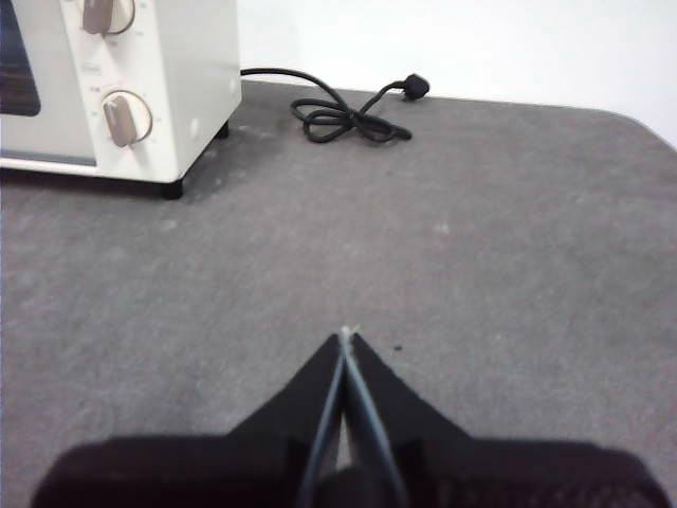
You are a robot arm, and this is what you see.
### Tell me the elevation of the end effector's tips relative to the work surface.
4.5 inches

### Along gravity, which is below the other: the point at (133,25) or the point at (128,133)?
The point at (128,133)

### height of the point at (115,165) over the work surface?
1.5 inches

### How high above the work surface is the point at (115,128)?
2.9 inches

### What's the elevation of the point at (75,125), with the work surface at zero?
2.6 inches

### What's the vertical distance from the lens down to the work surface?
8.3 inches

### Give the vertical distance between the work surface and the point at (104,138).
2.4 inches

